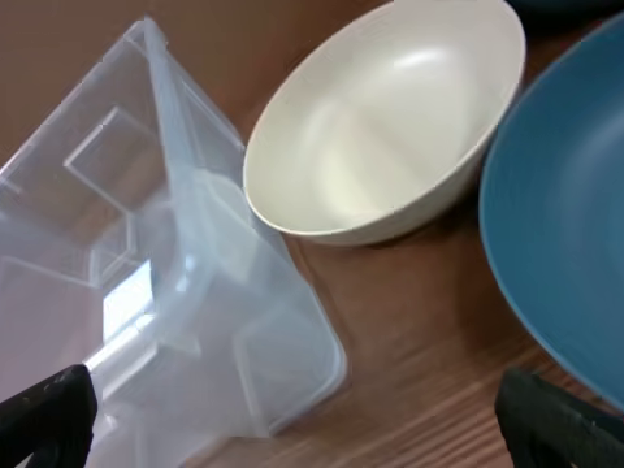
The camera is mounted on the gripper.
**Question:** Pixel [397, 65] and pixel [316, 411]: distance? Use centimeters.
**Answer:** Roughly 25.1cm.

**Question:** Report the depth value at pixel [397, 65]. Use centimeters.
**Answer:** 32.1cm from the camera.

**Question:** What depth does the camera see pixel [328, 102] at? Use centimeters.
**Answer:** Looks like 33.9cm.

**Question:** Can you tell how far pixel [42, 189] is from the camera? Use centimeters.
**Answer:** I'd say 45.1cm.

**Question:** Range to pixel [113, 246]? Use centimeters.
**Answer:** It's about 46.9cm away.

**Question:** Pixel [316, 411] is how far from the camera? Use centimeters.
**Answer:** That's 23.9cm.

**Question:** Work out how far pixel [338, 258] is from the camera's viewpoint. Use centimeters.
**Answer:** 28.8cm.

